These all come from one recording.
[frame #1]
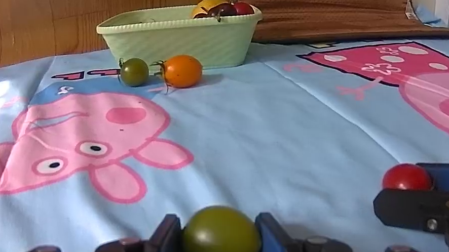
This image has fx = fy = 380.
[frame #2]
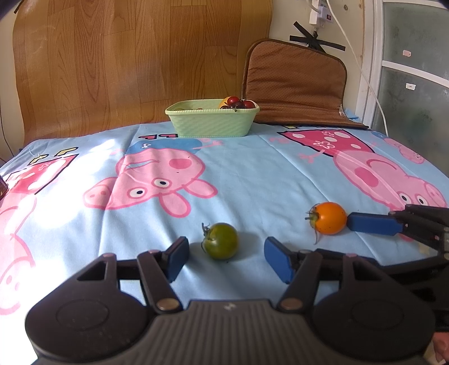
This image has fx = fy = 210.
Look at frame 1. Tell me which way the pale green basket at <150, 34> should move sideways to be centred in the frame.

right

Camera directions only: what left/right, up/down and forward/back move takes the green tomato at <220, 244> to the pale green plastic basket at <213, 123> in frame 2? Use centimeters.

2.2 to the left, 15.7 up, 20.4 forward

